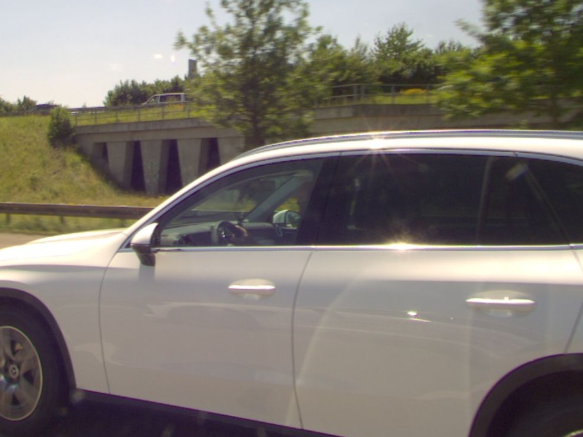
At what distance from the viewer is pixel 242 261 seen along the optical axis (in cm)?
300

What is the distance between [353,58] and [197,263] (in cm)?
3619

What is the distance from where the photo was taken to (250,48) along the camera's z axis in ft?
66.9

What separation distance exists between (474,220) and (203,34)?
60.1 ft

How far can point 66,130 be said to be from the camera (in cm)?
4491

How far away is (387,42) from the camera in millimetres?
59878

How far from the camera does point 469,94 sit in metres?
20.3

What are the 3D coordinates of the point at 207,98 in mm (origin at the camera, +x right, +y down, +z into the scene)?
(-2921, -3994, 21549)

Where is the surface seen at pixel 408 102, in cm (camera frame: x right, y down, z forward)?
(655, -647, 3787)

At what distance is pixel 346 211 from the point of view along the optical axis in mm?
2844

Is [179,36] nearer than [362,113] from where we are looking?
Yes

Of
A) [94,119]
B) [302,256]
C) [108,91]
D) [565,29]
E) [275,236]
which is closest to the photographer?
[302,256]

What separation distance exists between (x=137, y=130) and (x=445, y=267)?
4037 cm

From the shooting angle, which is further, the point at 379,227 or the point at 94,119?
the point at 94,119

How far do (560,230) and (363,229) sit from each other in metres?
1.24

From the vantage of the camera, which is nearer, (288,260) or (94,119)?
(288,260)

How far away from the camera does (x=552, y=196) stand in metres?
2.70

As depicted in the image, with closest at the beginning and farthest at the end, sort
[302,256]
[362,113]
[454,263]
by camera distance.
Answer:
[302,256] → [454,263] → [362,113]

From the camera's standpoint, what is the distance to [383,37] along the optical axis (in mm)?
60352

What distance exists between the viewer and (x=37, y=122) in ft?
154

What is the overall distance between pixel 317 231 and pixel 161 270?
82cm

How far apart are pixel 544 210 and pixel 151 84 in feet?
208

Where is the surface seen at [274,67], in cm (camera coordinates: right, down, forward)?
(-54, -451, 1967)
